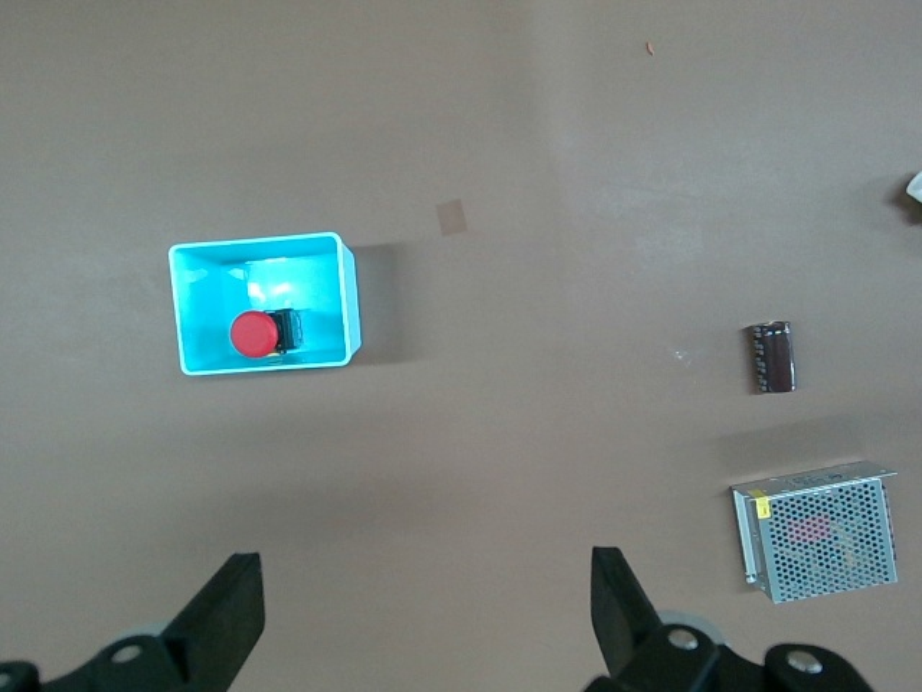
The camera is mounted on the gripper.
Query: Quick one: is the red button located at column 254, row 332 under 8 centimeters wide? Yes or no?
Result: yes
